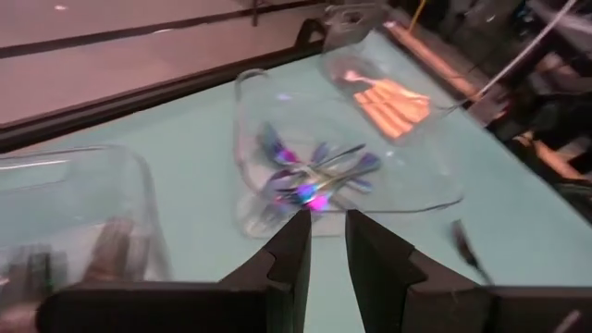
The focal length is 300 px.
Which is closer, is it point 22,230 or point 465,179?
point 22,230

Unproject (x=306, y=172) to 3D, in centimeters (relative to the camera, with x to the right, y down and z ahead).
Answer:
(1.1, 0.4, 40.9)

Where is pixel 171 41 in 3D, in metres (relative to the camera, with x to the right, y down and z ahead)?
(-0.783, -0.793, 1.833)

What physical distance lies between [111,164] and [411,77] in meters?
0.59

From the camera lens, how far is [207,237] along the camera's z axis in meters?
0.33

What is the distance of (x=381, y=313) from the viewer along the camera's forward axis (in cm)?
7.1

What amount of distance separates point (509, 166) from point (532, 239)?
0.16 meters

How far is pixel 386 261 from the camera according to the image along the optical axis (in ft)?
0.22

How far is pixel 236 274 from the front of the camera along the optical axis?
0.06 m

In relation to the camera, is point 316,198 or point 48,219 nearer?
point 48,219

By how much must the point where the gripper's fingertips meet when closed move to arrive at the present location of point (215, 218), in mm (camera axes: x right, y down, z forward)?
(-104, 37, 230)

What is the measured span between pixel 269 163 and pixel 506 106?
57.2 cm

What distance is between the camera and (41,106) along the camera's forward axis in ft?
4.31

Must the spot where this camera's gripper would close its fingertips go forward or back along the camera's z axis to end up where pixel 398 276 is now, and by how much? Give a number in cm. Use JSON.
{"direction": "back", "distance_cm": 4.8}

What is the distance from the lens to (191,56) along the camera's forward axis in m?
1.81

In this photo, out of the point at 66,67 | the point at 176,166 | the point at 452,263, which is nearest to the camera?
the point at 176,166

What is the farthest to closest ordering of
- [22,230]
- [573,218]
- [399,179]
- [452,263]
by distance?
[573,218] > [399,179] > [452,263] > [22,230]

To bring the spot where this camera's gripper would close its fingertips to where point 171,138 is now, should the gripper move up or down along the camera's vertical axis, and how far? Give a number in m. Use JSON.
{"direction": "up", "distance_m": 0.059}

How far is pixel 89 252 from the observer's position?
276mm

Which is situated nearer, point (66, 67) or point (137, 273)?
point (137, 273)

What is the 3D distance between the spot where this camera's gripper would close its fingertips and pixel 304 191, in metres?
0.28

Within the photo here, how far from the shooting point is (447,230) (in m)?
0.45

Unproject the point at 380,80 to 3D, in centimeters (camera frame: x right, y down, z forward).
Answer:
(16.4, -17.9, 59.8)

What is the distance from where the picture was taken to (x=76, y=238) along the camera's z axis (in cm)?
28.0

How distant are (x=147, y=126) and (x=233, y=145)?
0.11 meters

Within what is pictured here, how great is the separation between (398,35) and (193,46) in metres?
1.52

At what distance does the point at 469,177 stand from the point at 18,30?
6.850 ft
